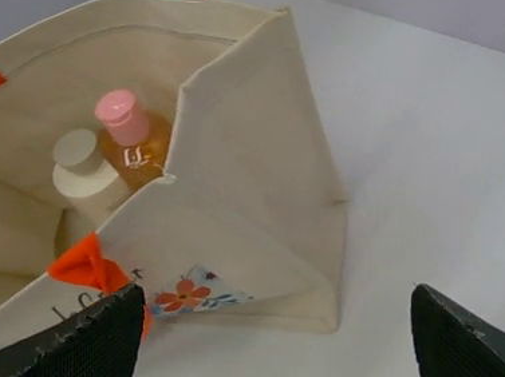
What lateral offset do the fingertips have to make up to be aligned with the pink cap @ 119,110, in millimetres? 117mm left
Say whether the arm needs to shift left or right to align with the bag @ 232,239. left
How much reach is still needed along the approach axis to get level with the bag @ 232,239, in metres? 0.138m
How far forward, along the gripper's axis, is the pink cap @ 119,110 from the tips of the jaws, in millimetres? 225mm
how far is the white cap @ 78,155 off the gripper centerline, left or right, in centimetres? 17.0cm left
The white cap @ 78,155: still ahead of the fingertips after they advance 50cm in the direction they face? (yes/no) no
